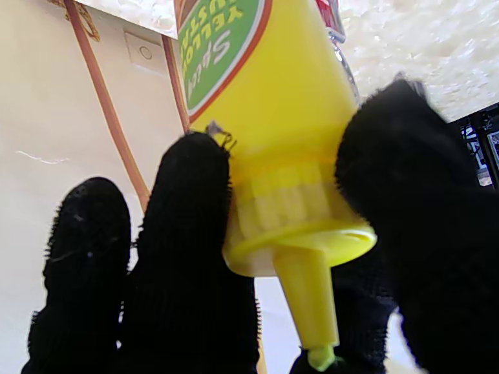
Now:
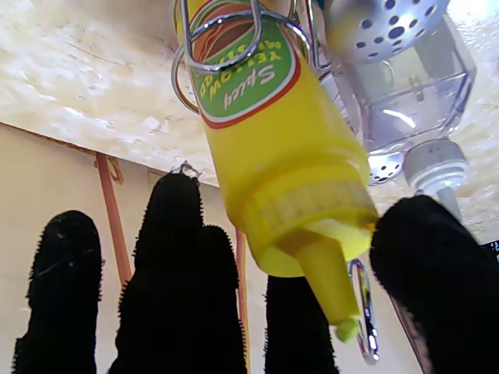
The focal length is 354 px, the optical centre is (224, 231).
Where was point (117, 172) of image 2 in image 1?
[91, 27]
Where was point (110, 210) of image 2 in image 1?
[89, 67]
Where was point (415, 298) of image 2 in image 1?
on the gripper
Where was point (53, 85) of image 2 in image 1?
out of view
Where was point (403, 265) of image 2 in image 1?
on the gripper
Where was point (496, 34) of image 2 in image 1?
out of view
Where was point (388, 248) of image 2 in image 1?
on the gripper
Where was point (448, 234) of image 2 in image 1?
on the gripper
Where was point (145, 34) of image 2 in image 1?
out of view
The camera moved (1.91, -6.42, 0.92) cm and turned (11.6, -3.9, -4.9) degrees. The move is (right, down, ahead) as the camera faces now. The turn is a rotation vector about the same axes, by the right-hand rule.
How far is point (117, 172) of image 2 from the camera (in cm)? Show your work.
Match in image 1: (91, 27)
Lens distortion: small
With the camera's turn undone = (91, 27) rotated by (-11.6, 3.9, 4.9) degrees = (141, 108)
Disparity in y = 108 - 172 = -64 px
Pixels from centre = 108 - 231 = -123 px
Depth = (focal length · move down - pixels from centre · move ahead) / disparity = (354 · (-6.42) - (-123) · 0.92) / (-64) = (-2272.68 - (-113.16)) / (-64) = -2159.52 / (-64) = 33.7 cm
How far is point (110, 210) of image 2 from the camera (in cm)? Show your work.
Match in image 1: (89, 67)
Lens distortion: small
With the camera's turn undone = (89, 67) rotated by (-11.6, 3.9, 4.9) degrees = (134, 141)
Disparity in y = 141 - 210 = -69 px
Pixels from centre = 141 - 231 = -90 px
Depth = (focal length · move down - pixels from centre · move ahead) / disparity = (354 · (-6.42) - (-90) · 0.92) / (-69) = (-2272.68 - (-82.8)) / (-69) = -2189.88 / (-69) = 31.7 cm
